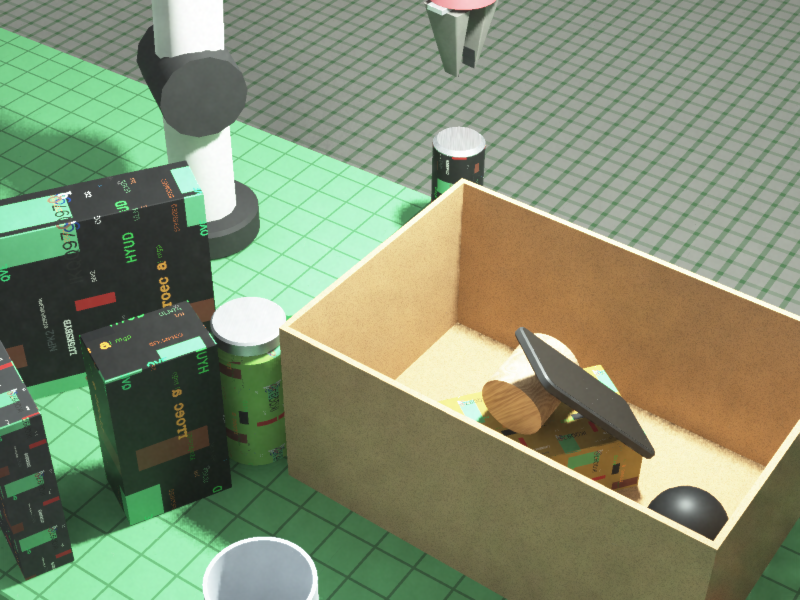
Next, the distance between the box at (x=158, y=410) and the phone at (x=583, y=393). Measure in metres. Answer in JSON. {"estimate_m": 0.336}
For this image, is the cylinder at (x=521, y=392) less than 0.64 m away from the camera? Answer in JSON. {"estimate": false}
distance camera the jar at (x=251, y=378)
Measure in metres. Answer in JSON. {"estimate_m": 1.103}
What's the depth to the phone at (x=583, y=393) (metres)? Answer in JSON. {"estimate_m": 1.050}
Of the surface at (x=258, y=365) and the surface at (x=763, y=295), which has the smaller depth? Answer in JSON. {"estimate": "surface at (x=258, y=365)"}
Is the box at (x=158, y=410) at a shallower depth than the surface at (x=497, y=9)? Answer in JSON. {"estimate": true}
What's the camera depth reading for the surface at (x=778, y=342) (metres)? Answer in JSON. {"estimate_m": 1.096}
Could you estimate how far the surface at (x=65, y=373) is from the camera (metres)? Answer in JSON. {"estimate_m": 1.234}
